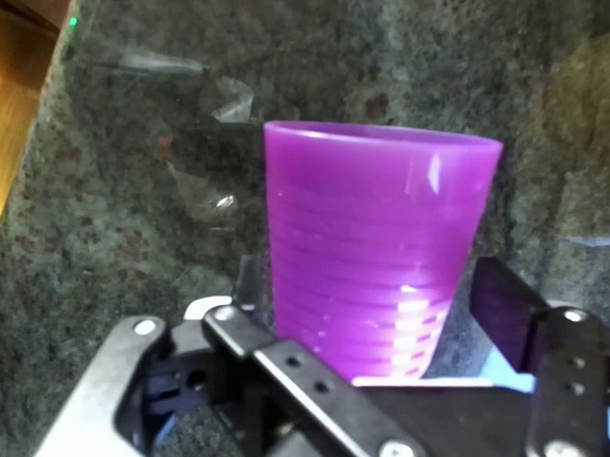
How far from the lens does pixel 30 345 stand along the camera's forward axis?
187 mm

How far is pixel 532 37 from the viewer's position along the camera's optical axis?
0.20 m

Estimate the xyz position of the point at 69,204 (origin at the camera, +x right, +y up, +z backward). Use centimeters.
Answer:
(-9.4, 0.9, -18.1)

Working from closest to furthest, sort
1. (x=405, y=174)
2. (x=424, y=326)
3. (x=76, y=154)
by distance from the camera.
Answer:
(x=405, y=174)
(x=424, y=326)
(x=76, y=154)

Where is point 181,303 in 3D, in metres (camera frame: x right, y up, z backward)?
(-0.052, -0.032, -0.195)

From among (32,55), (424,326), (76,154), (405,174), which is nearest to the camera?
(405,174)

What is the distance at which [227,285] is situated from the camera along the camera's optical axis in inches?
7.75

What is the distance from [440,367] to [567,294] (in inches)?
2.72

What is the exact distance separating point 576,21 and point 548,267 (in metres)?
0.11

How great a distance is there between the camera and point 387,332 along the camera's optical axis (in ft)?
0.45

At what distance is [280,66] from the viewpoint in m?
0.19

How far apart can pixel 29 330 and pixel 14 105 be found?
1079 mm

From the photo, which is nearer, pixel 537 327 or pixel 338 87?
pixel 537 327

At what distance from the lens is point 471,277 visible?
0.708 feet

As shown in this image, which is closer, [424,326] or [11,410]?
[424,326]

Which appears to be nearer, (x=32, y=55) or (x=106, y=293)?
(x=106, y=293)

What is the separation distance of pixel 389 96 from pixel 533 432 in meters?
0.15

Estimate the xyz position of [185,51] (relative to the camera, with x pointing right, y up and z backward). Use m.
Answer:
(-0.047, 0.069, -0.179)

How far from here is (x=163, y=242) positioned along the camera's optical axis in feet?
0.62

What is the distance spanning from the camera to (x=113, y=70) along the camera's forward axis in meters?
0.17

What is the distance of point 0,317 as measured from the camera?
18.3 centimetres

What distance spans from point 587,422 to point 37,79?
1.24m
